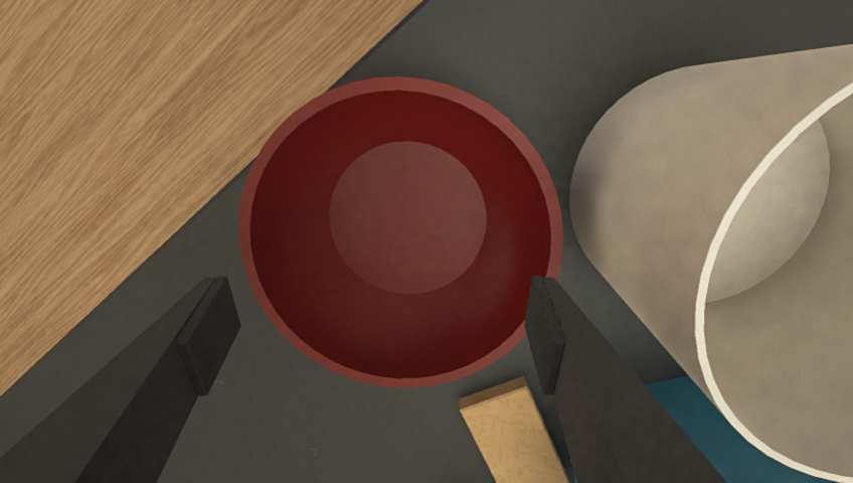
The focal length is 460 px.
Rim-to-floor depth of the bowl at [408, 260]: 0.03 m
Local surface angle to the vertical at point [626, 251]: 0 deg
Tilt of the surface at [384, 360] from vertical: 15 deg
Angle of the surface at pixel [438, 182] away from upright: 90 deg
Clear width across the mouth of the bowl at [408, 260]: 0.09 m
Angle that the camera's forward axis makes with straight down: 18 deg
